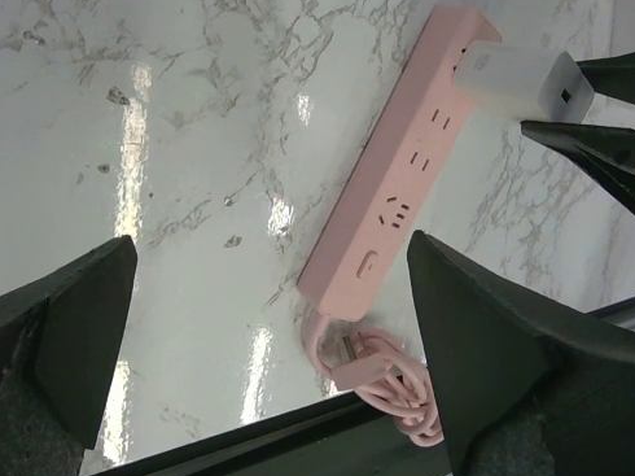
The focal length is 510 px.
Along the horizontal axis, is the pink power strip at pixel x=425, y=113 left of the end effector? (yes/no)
no
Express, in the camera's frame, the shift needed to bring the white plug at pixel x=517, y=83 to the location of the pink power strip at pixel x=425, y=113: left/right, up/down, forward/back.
4.1 cm to the left, then 1.2 cm down, then 2.8 cm forward
